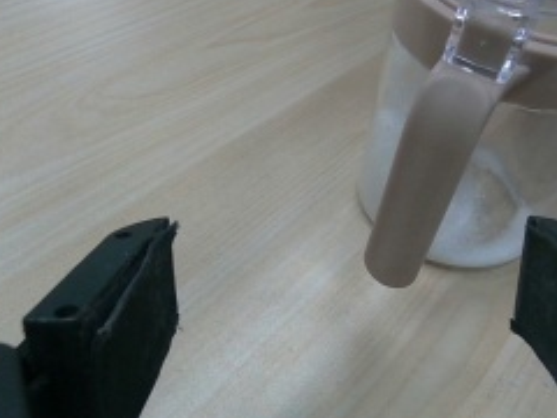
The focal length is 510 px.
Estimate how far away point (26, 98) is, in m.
0.239
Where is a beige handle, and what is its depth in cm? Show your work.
Location: (460, 94)
Opposite edges: (395, 157), (455, 186)
Size in the image = √((455 − 395)² + (186 − 157)²) = 67 px
Actual size ≈ 1.7 cm
Distance from the camera = focal length × actual size ÷ size in the image = 510 × 1.7 ÷ 67 = 12.9 cm
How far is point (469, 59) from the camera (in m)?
0.123
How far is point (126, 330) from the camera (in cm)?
7.5
